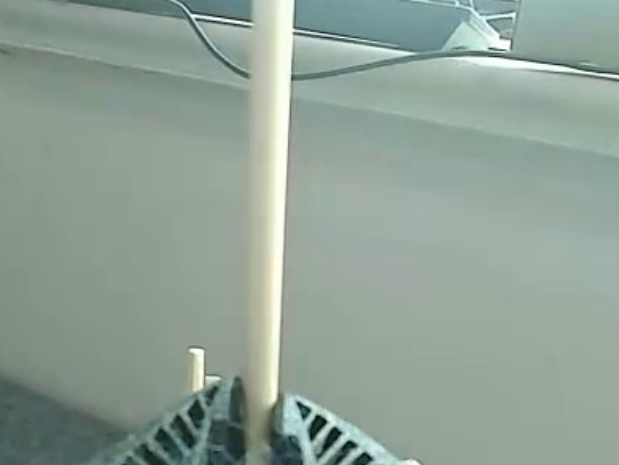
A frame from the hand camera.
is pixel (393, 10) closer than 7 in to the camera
Nope.
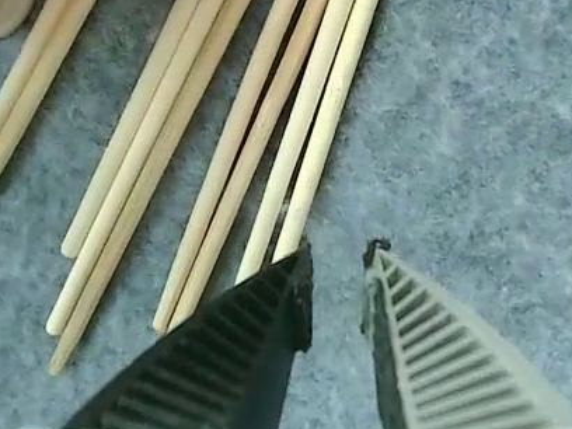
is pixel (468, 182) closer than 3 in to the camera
Nope.
